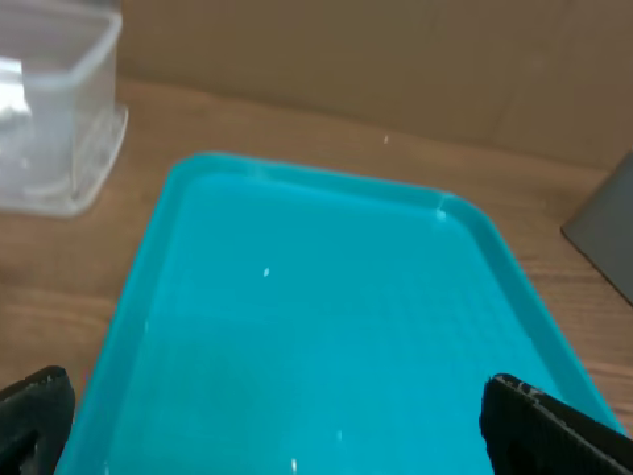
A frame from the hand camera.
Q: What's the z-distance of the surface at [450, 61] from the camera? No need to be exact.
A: 22 inches.
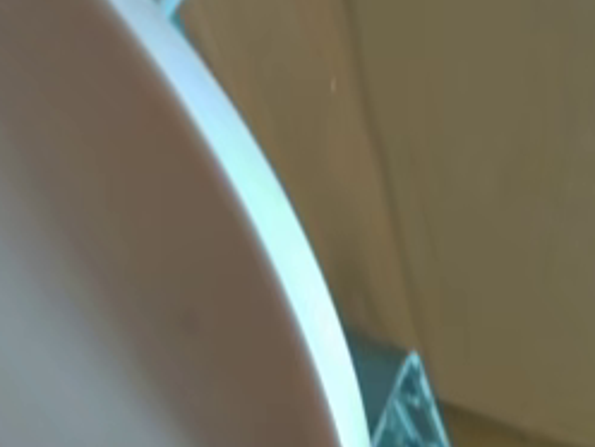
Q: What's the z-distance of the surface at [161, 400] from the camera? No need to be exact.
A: 4 inches.
